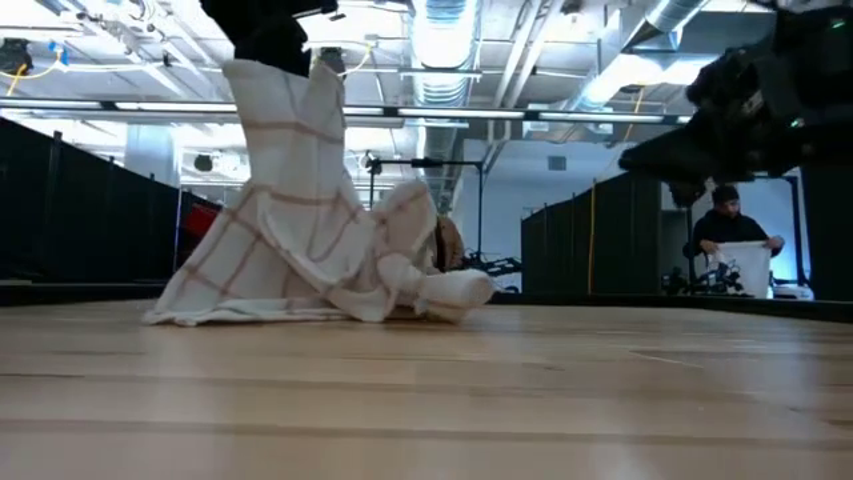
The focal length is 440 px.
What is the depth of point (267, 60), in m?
0.348
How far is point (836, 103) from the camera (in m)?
0.363
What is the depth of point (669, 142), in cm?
38.4
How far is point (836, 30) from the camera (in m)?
0.363
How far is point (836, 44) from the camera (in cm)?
36.3
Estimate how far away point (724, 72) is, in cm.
38.6
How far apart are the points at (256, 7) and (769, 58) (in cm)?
41.4
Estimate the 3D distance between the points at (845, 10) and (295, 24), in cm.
45.6
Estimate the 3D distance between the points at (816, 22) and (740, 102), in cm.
9.2
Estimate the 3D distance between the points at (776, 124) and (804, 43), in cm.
14.5
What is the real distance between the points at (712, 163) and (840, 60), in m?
0.136
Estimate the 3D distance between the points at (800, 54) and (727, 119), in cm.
10.4
